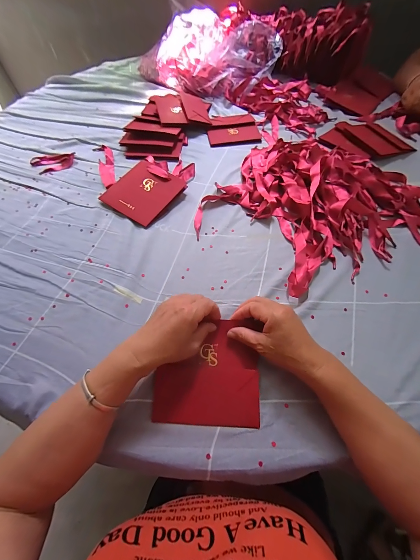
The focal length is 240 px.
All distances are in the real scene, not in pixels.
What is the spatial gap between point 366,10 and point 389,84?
0.229 m

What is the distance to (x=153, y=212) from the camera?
48.9cm

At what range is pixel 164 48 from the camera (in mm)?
776

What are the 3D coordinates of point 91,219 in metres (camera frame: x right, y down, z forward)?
(-0.250, -0.127, 0.500)

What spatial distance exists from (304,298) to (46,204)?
1.917ft

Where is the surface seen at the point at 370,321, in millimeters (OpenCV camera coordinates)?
(258, 67, 382)

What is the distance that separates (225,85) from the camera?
78.2 centimetres

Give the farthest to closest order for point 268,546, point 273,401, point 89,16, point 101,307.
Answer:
1. point 89,16
2. point 101,307
3. point 273,401
4. point 268,546

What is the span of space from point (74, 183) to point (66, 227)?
0.501ft

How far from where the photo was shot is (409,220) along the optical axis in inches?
18.94

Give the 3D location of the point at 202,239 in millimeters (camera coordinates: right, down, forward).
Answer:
(-15, -79, 467)

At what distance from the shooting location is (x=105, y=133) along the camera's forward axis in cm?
70.0

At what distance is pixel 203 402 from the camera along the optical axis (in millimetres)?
307

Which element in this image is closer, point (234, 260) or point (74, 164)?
point (234, 260)

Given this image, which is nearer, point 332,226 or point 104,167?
point 332,226

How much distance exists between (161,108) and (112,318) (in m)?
0.633

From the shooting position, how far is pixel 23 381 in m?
0.338

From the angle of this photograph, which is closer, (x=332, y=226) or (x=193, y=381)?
(x=193, y=381)

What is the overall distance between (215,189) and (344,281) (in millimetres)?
332

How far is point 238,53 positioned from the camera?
849 mm

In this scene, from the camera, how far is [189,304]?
0.305 meters

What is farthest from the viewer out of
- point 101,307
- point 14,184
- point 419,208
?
point 14,184

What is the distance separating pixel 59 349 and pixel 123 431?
6.22 inches
